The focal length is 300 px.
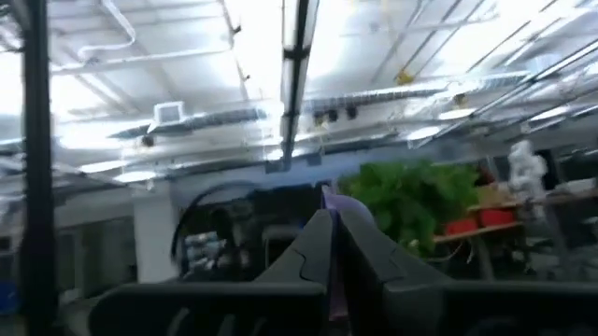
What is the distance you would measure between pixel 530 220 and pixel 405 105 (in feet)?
6.370

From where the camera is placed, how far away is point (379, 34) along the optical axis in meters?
2.849

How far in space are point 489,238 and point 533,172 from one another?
91.0 centimetres

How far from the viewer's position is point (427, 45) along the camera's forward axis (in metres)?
3.177

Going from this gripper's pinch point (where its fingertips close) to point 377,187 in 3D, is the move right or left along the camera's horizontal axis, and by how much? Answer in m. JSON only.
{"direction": "right", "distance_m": 0.108}

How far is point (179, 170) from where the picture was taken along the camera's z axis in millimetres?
4223

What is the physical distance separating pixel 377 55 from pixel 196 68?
72.09 inches

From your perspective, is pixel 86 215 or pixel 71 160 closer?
pixel 71 160

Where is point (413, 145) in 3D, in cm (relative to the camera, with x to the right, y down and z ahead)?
(176.5, -39.4, 470.0)

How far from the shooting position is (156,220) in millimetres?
4343

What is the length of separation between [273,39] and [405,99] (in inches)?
75.69

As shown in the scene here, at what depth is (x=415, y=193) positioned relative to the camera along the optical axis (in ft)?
1.524

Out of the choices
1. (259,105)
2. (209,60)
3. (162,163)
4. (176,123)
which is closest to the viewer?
(209,60)

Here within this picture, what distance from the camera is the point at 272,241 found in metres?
0.350

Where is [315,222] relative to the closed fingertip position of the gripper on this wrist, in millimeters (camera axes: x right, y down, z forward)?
(-6, -3, -17)

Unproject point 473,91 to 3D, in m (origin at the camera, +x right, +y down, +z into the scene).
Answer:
(2.251, -1.034, 3.900)

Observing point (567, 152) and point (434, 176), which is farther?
point (567, 152)

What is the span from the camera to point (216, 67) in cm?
288.4

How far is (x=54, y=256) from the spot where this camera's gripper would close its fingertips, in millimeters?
640

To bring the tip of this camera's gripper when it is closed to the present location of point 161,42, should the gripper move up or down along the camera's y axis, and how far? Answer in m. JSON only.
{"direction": "up", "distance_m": 1.045}

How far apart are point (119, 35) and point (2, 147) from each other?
5.683 ft

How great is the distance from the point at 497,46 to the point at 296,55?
2.939m

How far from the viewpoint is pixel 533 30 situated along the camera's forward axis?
3.293m

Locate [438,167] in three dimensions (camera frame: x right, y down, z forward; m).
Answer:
(0.220, -0.005, 0.479)

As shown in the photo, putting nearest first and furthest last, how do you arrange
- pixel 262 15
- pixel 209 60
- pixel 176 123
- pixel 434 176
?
pixel 434 176 → pixel 262 15 → pixel 209 60 → pixel 176 123

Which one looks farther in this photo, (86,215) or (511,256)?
(86,215)

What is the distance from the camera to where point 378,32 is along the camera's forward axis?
2816 mm
